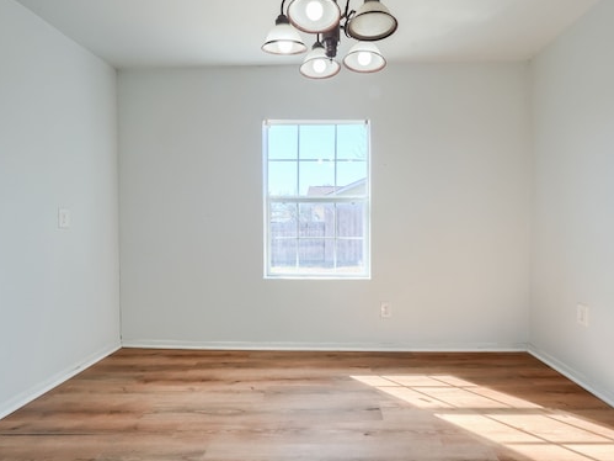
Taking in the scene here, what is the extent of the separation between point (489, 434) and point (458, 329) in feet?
4.26

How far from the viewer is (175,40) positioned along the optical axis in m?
2.84

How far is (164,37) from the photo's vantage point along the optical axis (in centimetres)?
282

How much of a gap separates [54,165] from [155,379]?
1.61 metres

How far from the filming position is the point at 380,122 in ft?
10.2

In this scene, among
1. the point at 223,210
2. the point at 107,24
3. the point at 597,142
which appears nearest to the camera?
the point at 597,142

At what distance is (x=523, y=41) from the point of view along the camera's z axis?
2.68 meters

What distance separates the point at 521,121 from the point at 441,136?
0.68 meters

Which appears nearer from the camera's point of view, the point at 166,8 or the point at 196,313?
the point at 166,8

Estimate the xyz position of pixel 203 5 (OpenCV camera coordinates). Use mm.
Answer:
(-622, -1375, 2394)

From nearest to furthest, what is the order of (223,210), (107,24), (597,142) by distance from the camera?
(597,142) < (107,24) < (223,210)

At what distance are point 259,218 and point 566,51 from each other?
2.62m

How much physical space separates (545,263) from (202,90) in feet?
10.3

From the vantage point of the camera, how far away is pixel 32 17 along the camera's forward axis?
2553mm

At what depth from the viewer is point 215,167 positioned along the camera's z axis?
3281mm

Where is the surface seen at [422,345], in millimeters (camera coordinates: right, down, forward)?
(992, 983, 3076)

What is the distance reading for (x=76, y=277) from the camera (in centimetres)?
290

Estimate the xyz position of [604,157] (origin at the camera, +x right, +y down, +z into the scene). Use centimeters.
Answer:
(183, -45, 215)

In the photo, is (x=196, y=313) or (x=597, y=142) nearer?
(x=597, y=142)

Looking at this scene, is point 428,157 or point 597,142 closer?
point 597,142

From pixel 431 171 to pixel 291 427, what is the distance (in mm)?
2200

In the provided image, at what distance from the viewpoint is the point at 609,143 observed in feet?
6.91

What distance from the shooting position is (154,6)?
96.0 inches
